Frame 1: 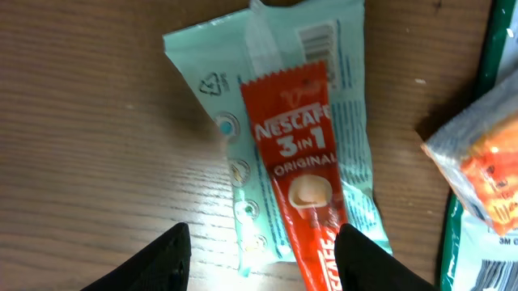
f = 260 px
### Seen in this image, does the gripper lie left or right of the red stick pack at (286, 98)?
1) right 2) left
2) left

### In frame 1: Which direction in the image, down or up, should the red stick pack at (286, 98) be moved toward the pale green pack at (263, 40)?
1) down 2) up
2) up

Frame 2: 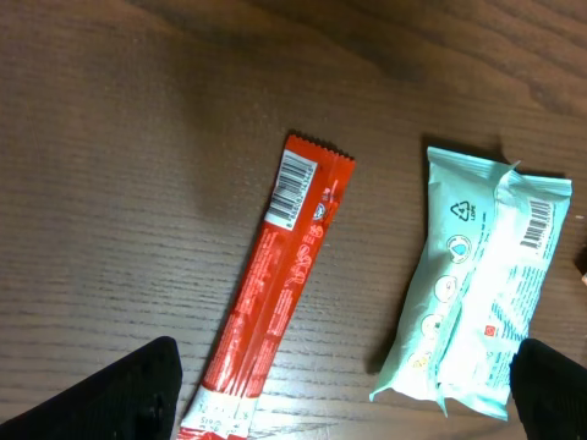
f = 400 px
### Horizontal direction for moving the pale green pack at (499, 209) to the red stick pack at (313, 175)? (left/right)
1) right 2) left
2) left

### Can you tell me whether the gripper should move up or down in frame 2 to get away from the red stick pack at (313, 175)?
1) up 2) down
2) down

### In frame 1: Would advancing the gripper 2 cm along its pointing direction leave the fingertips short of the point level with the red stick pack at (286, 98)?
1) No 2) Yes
2) Yes

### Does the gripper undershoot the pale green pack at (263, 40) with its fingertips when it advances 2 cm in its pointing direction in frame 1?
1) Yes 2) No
1) Yes

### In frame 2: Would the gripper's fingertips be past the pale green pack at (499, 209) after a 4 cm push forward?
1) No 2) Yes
1) No

